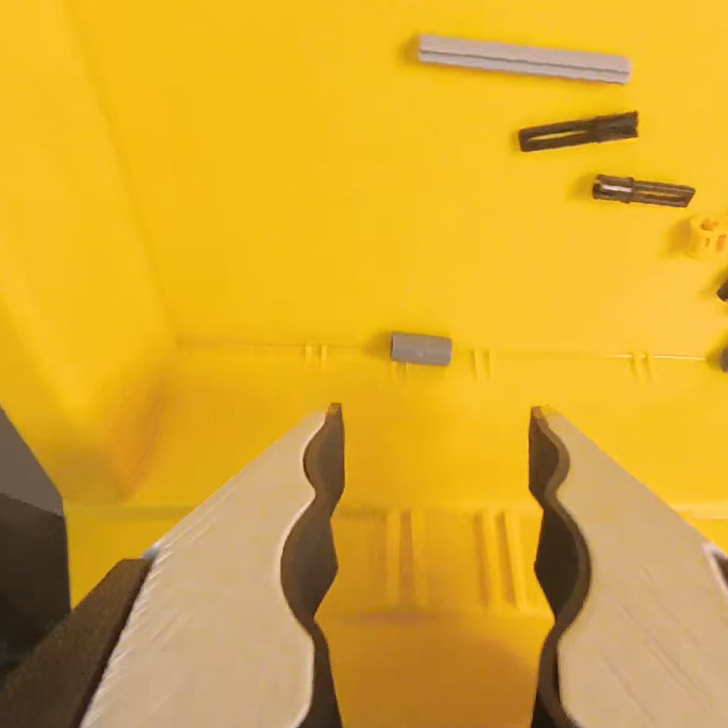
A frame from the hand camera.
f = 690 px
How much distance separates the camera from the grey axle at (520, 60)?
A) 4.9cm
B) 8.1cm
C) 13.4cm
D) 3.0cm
C
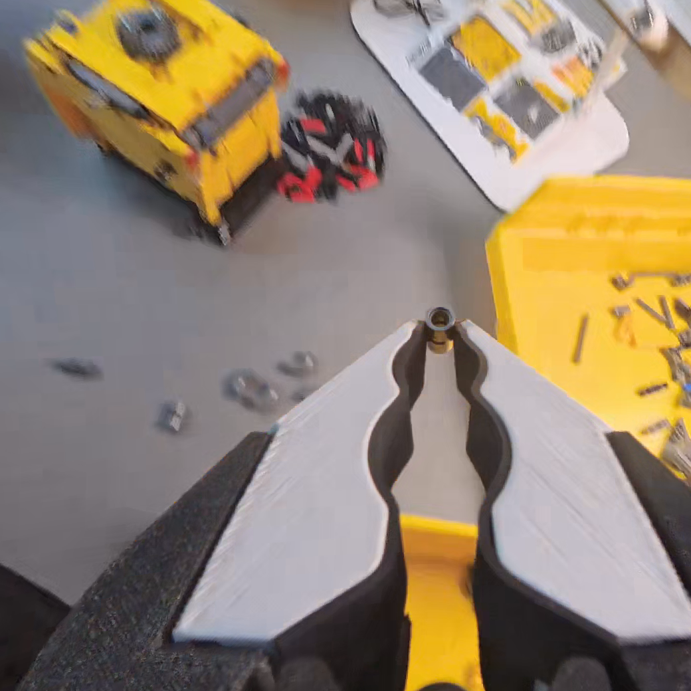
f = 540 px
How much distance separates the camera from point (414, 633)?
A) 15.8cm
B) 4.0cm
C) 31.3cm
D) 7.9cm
C
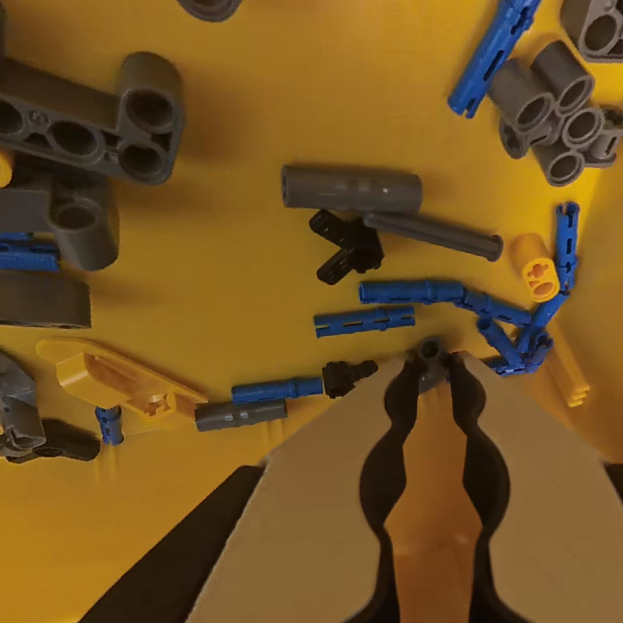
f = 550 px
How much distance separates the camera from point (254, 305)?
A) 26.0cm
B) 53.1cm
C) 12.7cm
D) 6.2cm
C
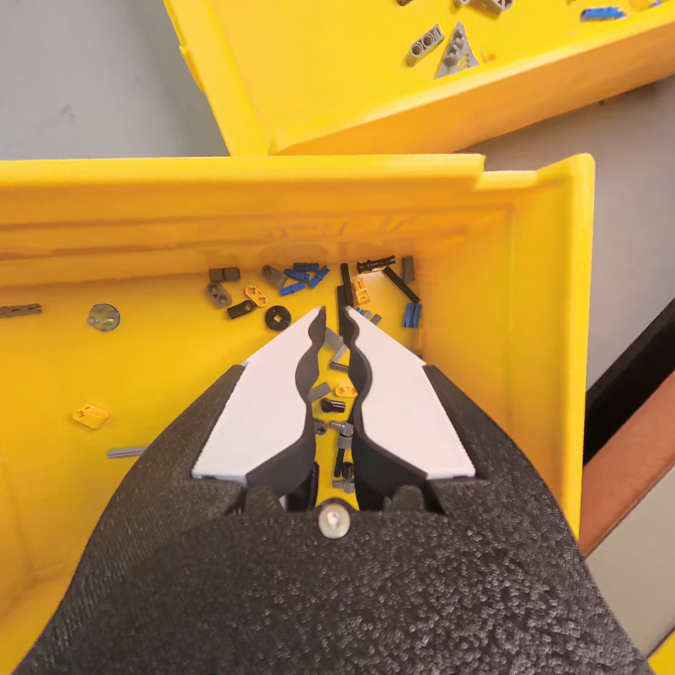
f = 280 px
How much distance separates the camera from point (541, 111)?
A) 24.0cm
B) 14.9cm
B
